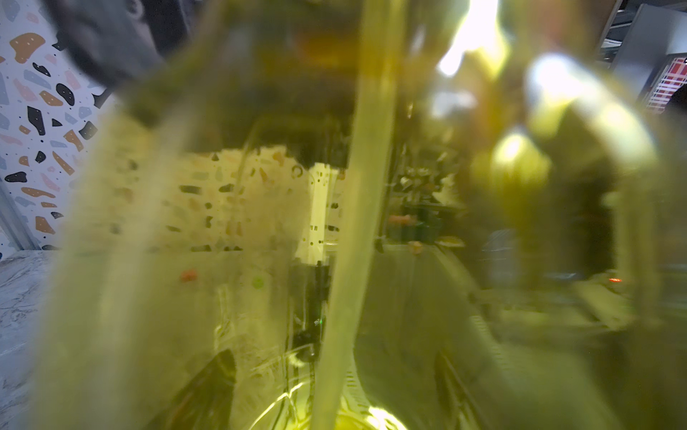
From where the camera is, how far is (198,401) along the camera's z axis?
70mm

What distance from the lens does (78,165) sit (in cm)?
60.7

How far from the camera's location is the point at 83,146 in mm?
590

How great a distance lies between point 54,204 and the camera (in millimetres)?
632
